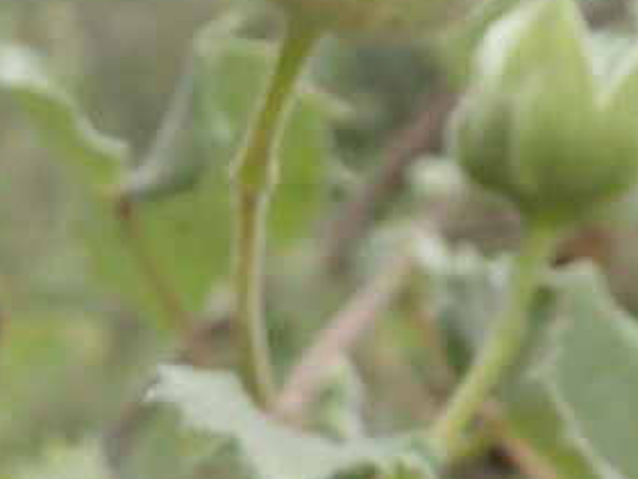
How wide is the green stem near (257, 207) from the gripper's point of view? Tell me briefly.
The estimated width of the green stem near (257, 207) is 0.2 cm.
